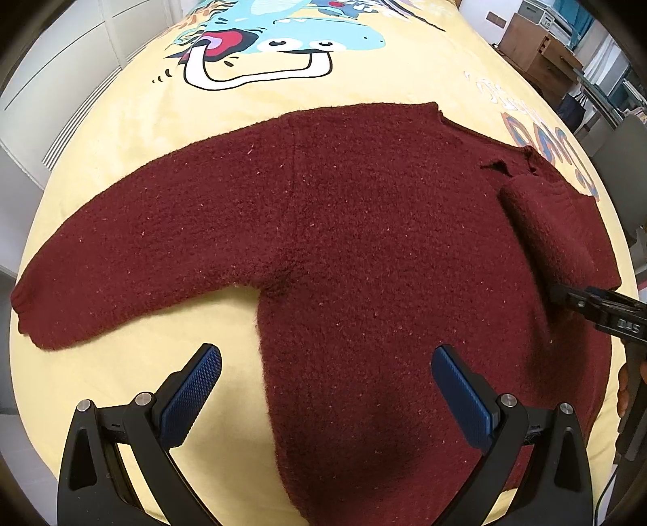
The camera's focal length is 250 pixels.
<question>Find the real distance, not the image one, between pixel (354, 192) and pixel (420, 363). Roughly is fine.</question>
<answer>14 cm</answer>
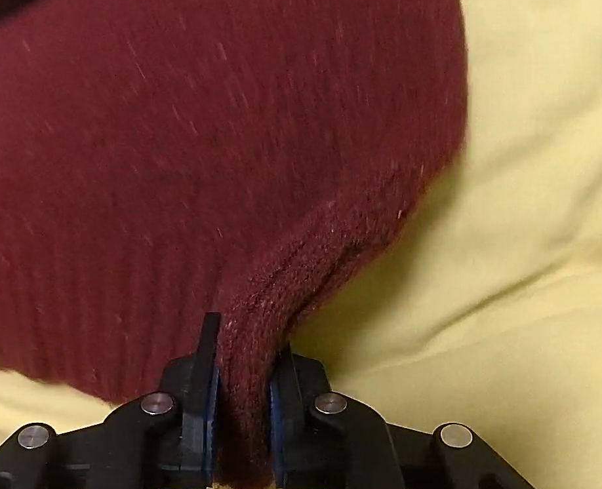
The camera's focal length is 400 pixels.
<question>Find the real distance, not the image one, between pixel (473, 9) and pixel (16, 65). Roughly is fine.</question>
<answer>24 cm</answer>
